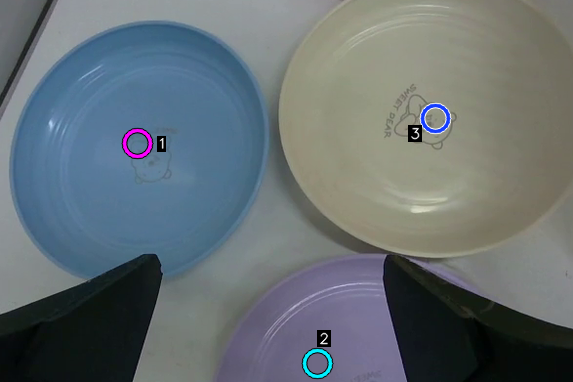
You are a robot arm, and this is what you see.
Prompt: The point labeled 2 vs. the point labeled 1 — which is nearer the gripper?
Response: the point labeled 2

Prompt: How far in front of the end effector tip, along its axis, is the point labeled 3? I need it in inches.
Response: 5.8 inches

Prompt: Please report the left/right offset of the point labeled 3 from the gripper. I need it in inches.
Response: 4.3 inches to the right

